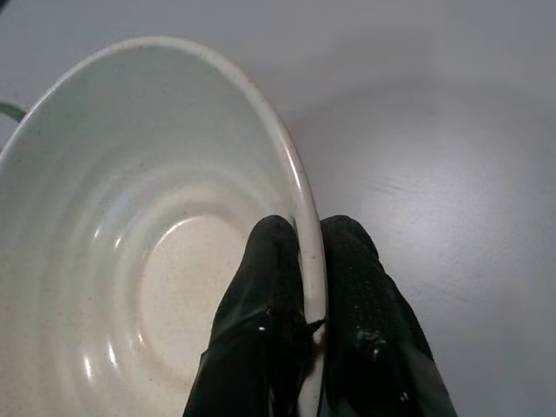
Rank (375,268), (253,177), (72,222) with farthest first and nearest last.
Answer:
(72,222), (253,177), (375,268)

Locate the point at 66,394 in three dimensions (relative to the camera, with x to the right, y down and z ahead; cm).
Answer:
(-8.4, 7.5, 14.1)

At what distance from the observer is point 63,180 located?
15.5 cm

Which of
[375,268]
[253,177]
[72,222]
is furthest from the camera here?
[72,222]

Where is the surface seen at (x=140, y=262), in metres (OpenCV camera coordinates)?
(-0.060, 0.024, 0.153)

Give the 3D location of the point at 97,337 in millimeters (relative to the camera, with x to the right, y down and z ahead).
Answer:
(-77, 56, 150)

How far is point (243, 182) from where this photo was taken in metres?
0.121

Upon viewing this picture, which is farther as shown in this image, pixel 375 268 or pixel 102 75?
pixel 102 75

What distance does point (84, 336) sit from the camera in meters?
0.152

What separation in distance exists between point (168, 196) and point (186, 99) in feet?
0.152

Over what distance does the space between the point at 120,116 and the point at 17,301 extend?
8.8 centimetres

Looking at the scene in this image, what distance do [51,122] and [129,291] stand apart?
0.254 feet

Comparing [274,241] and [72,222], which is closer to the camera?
[274,241]

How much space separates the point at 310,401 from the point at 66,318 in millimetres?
134

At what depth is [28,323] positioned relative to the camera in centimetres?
14.9

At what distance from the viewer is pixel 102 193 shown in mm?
156

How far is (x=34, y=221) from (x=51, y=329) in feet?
0.153

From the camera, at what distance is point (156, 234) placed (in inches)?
6.01

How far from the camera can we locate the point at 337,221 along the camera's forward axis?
80mm

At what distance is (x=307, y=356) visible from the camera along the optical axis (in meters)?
0.064

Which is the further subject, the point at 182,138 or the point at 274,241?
the point at 182,138

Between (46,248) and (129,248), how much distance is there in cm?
3.7

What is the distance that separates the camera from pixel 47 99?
14.3 cm
